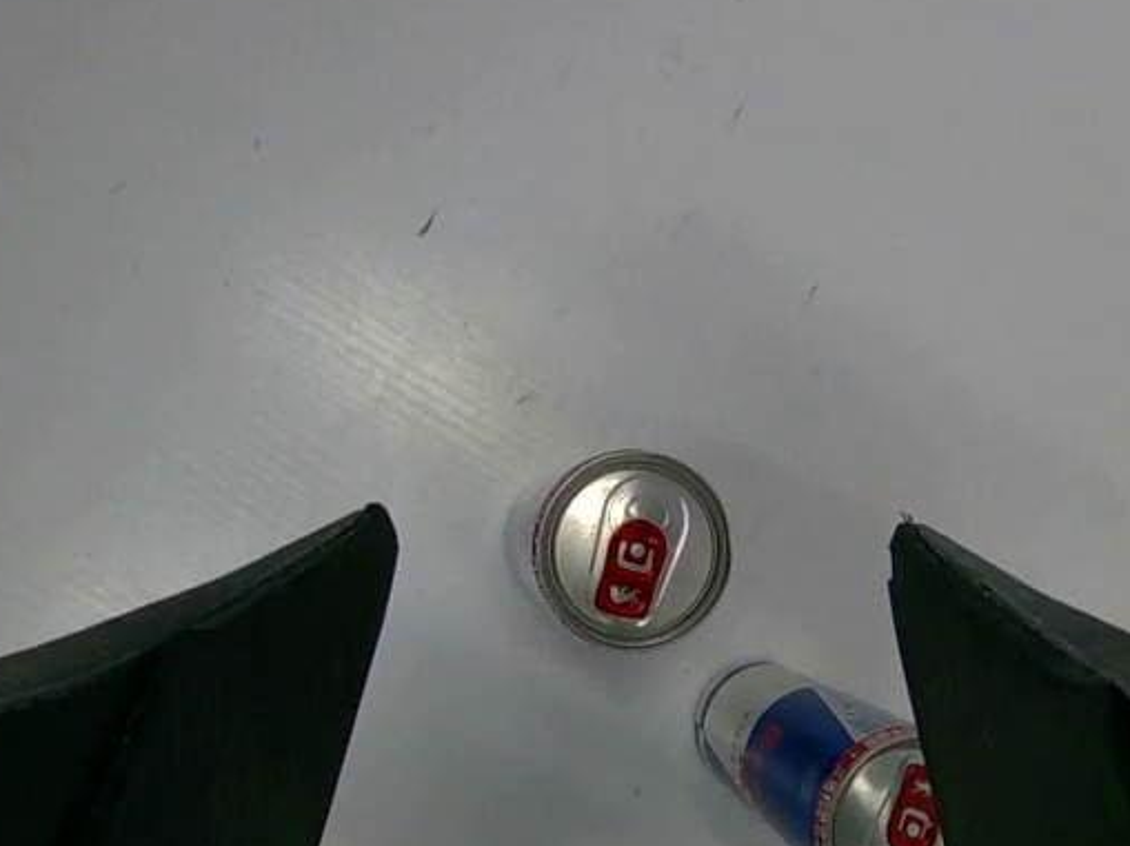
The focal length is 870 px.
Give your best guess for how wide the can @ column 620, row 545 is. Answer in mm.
51 mm

